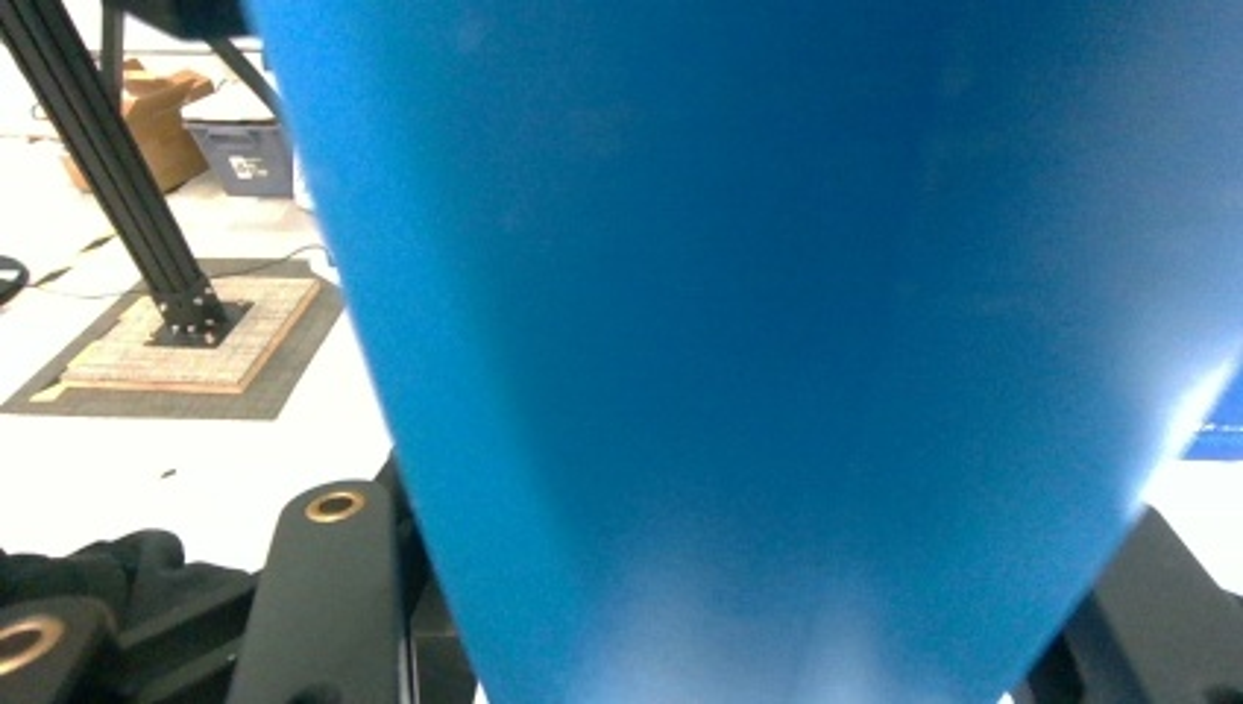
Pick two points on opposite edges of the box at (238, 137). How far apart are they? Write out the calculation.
Real size ~ 41.2 cm
Opposite edges: (217, 94), (267, 194)
Size in the image = sqrt((267 - 217)**2 + (194 - 94)**2) = 112 px
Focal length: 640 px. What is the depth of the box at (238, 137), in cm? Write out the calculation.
Distance from the camera = focal length * real size / size in the image = 640 * 41.2 / 112 = 235.4 cm
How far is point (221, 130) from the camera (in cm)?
217.4
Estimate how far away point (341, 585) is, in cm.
6.9
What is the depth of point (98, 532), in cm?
113.6
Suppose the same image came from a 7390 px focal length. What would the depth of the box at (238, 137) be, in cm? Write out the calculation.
Distance from the camera = focal length * real size / size in the image = 7390 * 41.2 / 112 = 2718.5 cm
